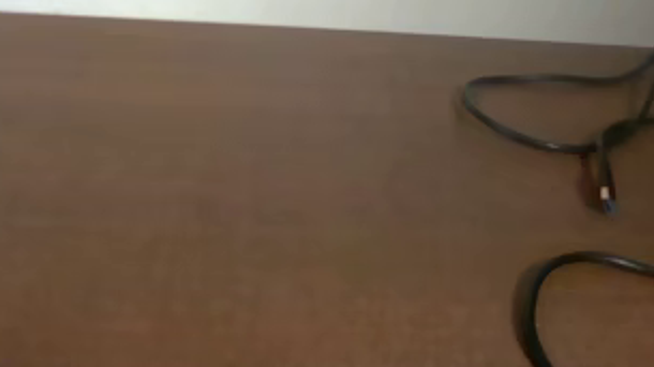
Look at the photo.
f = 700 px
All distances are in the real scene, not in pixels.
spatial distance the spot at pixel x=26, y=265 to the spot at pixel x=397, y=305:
18.4 centimeters.
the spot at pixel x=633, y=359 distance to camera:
33.1 centimeters.
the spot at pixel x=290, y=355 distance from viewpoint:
31.8 centimeters.
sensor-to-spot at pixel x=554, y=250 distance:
39.3 centimeters.
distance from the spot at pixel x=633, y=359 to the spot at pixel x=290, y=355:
16.1 centimeters.
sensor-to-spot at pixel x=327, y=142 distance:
46.4 centimeters.
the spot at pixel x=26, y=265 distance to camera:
34.9 centimeters.
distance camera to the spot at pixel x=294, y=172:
43.3 centimeters.
